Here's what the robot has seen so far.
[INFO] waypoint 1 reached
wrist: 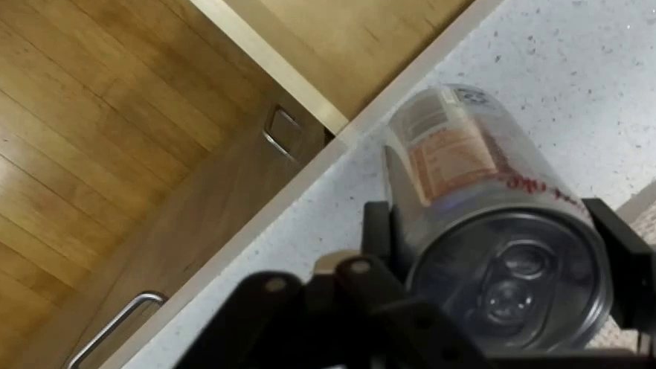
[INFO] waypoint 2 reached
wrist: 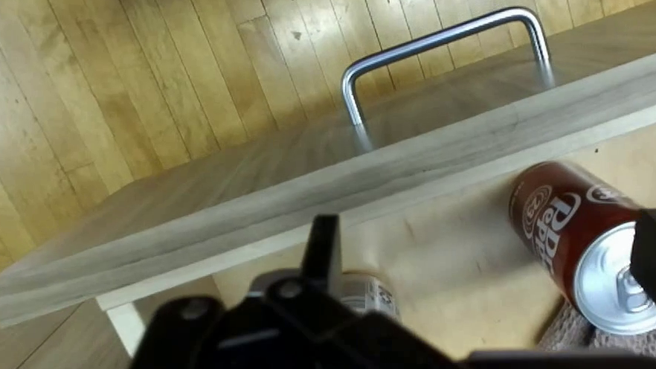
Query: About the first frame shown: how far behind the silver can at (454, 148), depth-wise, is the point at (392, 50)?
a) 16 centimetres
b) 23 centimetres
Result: b
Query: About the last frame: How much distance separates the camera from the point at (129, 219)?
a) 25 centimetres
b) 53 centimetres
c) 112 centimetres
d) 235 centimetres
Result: a
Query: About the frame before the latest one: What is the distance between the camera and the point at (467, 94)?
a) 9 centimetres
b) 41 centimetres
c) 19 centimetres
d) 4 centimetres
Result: c
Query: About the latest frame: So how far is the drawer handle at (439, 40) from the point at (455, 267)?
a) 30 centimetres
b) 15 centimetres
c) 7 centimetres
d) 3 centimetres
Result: b
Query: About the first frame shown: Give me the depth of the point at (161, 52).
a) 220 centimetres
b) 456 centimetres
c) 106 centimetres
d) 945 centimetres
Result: c
